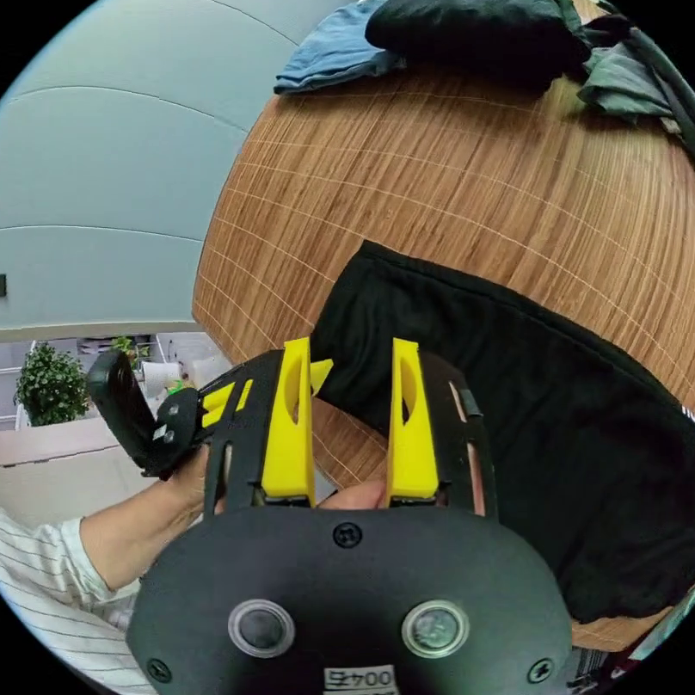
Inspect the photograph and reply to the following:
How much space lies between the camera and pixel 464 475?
0.060 m

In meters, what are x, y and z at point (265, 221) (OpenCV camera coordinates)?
(-0.137, -0.210, 0.358)

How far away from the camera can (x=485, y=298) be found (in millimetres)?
189

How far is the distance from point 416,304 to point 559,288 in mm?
141

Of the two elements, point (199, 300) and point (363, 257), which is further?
point (199, 300)

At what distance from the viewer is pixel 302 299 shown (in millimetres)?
329

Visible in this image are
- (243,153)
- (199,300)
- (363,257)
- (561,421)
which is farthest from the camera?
(199,300)

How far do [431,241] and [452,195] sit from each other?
56 mm

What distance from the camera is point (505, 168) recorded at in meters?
0.172

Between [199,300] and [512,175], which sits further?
[199,300]

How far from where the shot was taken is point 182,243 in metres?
0.768

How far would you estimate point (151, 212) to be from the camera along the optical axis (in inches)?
23.24

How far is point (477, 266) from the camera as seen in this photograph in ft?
0.673

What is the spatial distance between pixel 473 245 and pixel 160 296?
110.7 centimetres

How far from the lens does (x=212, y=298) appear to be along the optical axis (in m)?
0.473

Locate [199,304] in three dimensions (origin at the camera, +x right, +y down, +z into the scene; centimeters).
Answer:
(-35.2, -10.5, 50.9)

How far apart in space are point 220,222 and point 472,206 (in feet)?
1.574

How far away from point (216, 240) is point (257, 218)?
0.152 meters

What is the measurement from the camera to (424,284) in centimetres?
21.9

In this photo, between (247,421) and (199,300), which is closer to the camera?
(247,421)

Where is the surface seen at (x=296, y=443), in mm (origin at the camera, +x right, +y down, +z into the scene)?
(-16, 30, 71)

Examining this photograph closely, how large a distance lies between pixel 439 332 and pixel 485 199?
14.4cm

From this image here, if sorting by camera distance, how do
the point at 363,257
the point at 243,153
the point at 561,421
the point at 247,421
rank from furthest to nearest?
1. the point at 243,153
2. the point at 363,257
3. the point at 561,421
4. the point at 247,421
